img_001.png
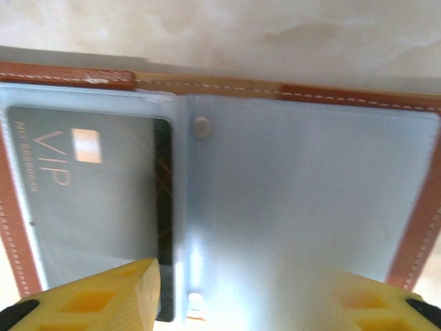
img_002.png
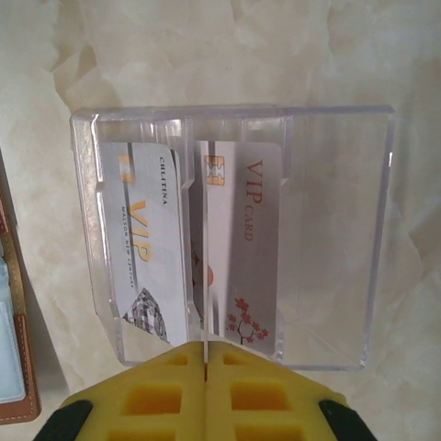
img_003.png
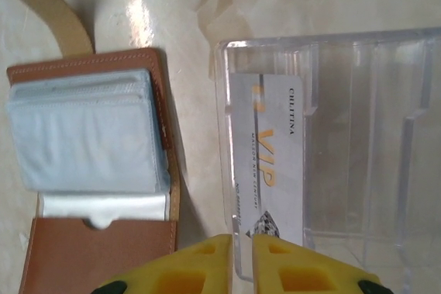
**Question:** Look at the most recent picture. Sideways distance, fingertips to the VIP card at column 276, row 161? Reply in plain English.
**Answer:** The left/right gap between the gripper fingers and the VIP card at column 276, row 161 measures 1.5 cm right.

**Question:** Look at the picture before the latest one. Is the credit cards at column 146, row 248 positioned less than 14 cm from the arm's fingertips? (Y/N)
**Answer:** Y

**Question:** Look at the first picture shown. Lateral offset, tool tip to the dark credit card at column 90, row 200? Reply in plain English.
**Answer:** Taken left-right from the claw, the dark credit card at column 90, row 200 is located 4.5 cm left.

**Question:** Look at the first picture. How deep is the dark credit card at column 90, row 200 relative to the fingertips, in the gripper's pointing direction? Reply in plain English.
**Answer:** The along-axis distance from the fingertips to the dark credit card at column 90, row 200 works out to 1.0 cm.

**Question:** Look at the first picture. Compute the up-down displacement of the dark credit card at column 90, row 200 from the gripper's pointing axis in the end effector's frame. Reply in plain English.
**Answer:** In the gripper frame, the vertical correction needed to align with the dark credit card at column 90, row 200 is 2.2 cm up.

